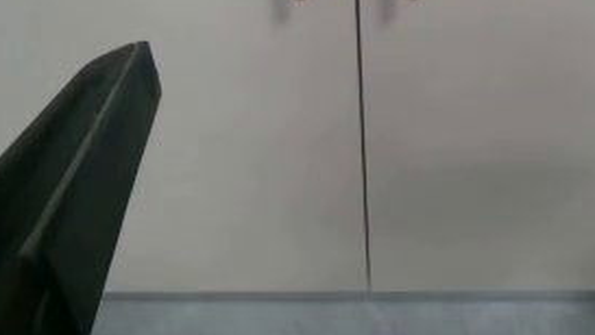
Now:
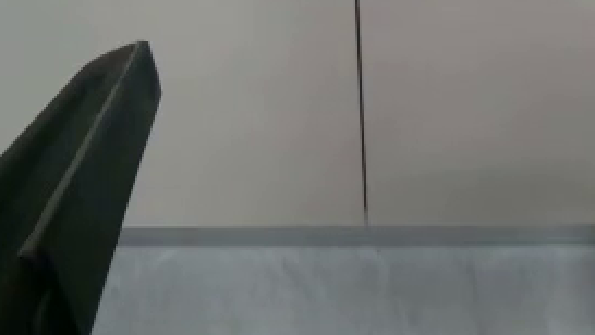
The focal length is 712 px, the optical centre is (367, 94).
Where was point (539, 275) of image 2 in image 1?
[524, 330]
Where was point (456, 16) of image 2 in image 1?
[448, 131]
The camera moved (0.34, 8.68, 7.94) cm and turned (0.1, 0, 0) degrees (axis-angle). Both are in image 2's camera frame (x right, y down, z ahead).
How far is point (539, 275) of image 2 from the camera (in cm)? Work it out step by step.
Same point in image 1: (524, 330)
Lens distortion: small
Corrected for the turn = (524, 330) rotated by (-0.1, 0, 0) degrees = (524, 331)
Parallax in y = 331 - 275 = 56 px
Pixels from centre = 331 - 94 = 237 px
Depth = (focal length · move down - pixels from centre · move ahead) / parallax = (712 · 8.68 - 237 · 7.94) / 56 = (6180.16 - 1881.78) / 56 = 4298.38 / 56 = 76.8 cm
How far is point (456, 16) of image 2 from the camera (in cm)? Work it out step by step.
Same point in image 1: (448, 131)
Lens distortion: small
Corrected for the turn = (448, 131) rotated by (-0.1, 0, 0) degrees = (448, 132)
Parallax in y = 132 - 16 = 116 px
Pixels from centre = 132 - 94 = 38 px
Depth = (focal length · move down - pixels from centre · move ahead) / parallax = (712 · 8.68 - 38 · 7.94) / 116 = (6180.16 - 301.72) / 116 = 5878.44 / 116 = 50.7 cm
